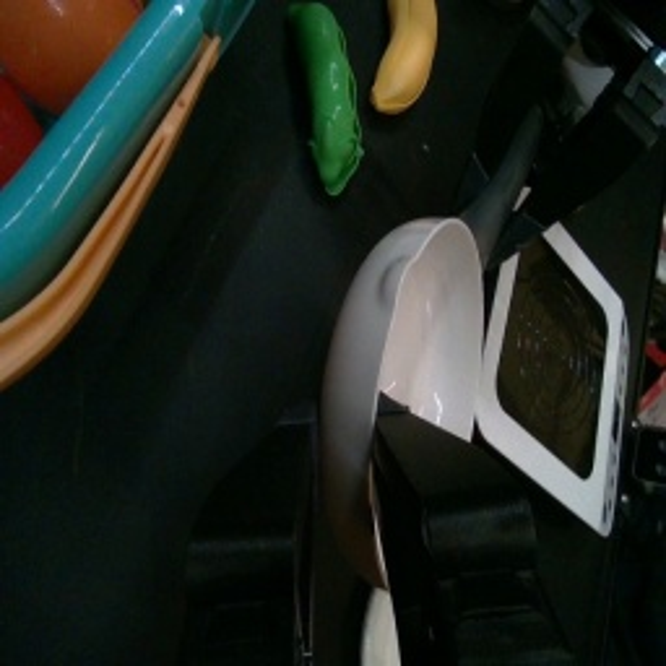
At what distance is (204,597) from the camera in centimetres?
6.9

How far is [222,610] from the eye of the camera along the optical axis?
6.9cm
